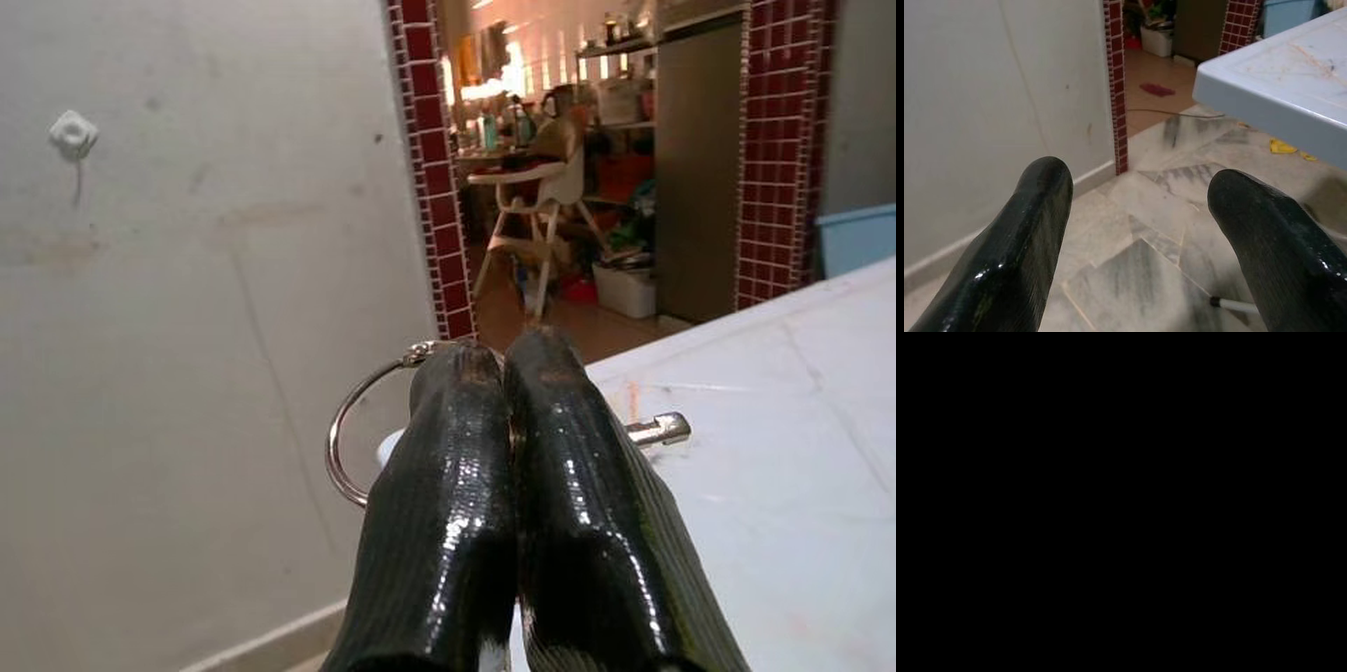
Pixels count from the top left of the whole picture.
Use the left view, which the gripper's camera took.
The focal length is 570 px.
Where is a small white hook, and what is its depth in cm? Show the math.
Position in the image: (72, 135)
Edge pixels: (61, 153), (84, 119)
Size in pixels = sqrt((84 - 61)**2 + (153 - 119)**2) = 41 px
Physical size ~ 5.8 cm
Distance from the camera = focal length * physical size / size in pixels = 570 * 5.8 / 41 = 80.6 cm
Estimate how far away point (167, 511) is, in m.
0.902
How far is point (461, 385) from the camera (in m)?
0.075
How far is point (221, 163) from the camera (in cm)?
83.5
